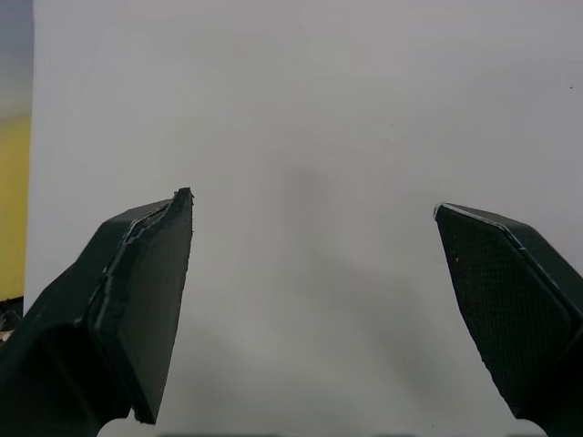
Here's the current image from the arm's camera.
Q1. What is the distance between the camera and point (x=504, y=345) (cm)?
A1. Roughly 7.0 centimetres.

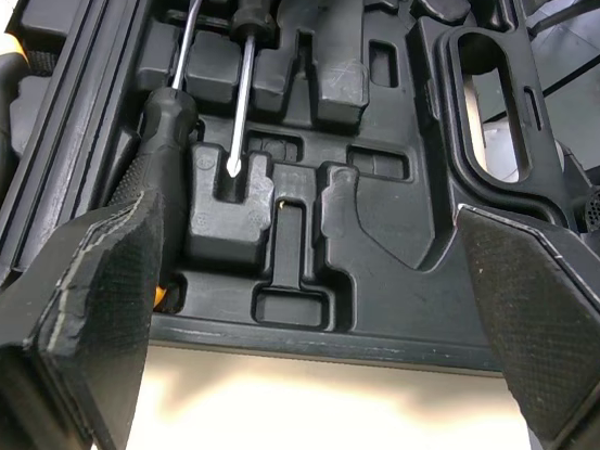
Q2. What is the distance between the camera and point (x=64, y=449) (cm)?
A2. Roughly 6.1 centimetres.

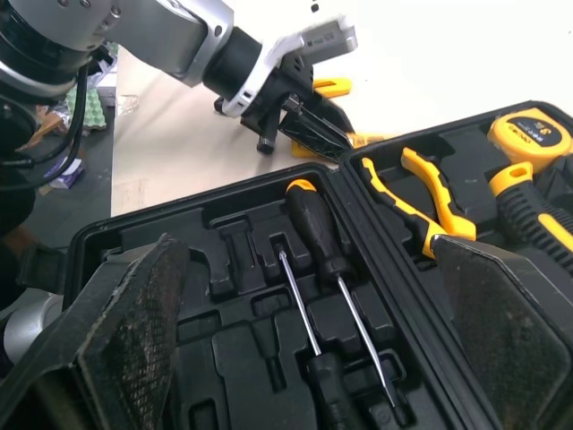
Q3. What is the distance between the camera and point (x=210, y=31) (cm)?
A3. Roughly 23.5 centimetres.

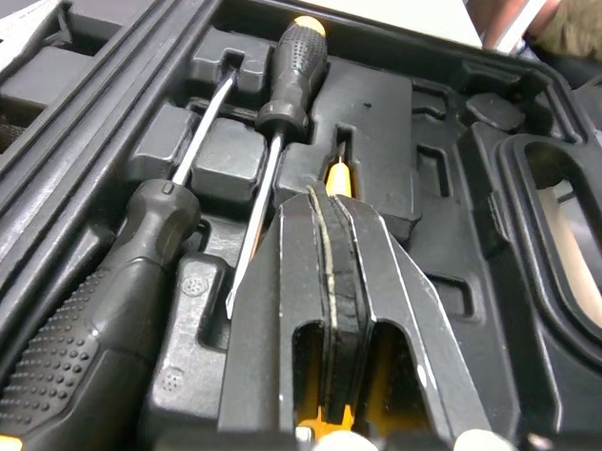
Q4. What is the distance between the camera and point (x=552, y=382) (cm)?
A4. Roughly 9.9 centimetres.

